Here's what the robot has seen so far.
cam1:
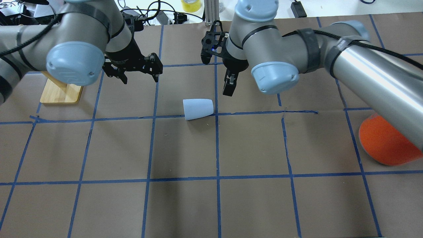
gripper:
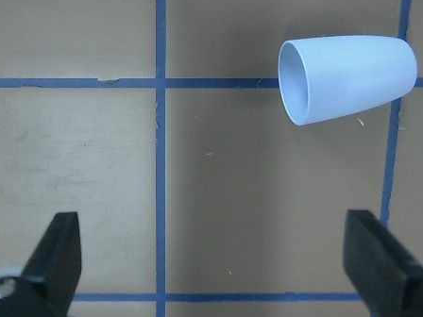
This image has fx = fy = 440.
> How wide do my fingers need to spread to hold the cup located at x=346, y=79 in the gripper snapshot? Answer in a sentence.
The estimated width of the cup located at x=346, y=79 in the gripper snapshot is 7.0 centimeters.
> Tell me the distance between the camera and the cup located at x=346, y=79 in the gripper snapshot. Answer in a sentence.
The camera sees the cup located at x=346, y=79 in the gripper snapshot at a depth of 37.7 centimeters.
